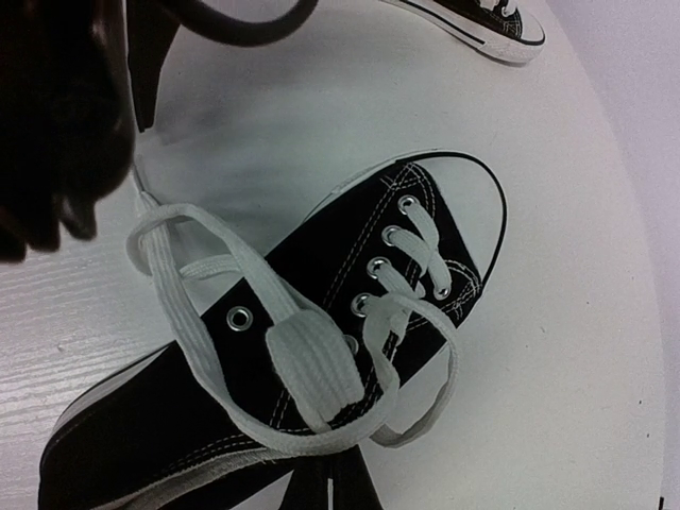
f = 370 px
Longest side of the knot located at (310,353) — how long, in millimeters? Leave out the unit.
30
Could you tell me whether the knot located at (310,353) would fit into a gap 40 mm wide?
yes
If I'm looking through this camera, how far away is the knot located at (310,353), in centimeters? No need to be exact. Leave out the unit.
10
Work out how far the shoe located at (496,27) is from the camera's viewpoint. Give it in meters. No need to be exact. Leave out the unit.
0.24
